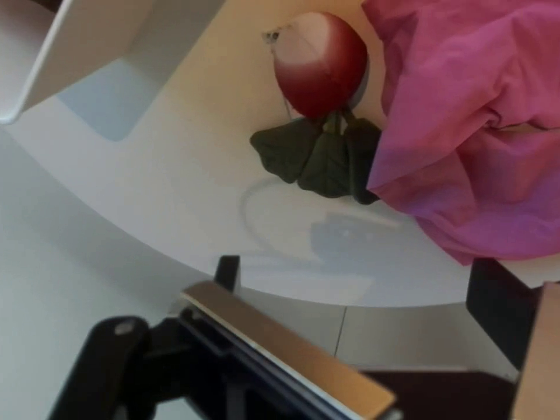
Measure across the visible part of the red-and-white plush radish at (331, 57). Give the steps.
Real span ≈ 8.4 cm
Edge pixels: (275, 79), (365, 45)
Span in the image = √((365 - 275)² + (79 - 45)²) = 96 px
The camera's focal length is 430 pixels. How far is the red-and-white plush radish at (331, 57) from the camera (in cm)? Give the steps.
Distance = focal length · real span / span in the image = 430 · 8.4 / 96 = 37.6 cm
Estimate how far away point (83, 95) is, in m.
0.497
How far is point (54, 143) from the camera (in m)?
0.554
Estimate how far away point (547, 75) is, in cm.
32.4
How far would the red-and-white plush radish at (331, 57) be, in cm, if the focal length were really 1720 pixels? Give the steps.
Distance = focal length · real span / span in the image = 1720 · 8.4 / 96 = 150.5 cm
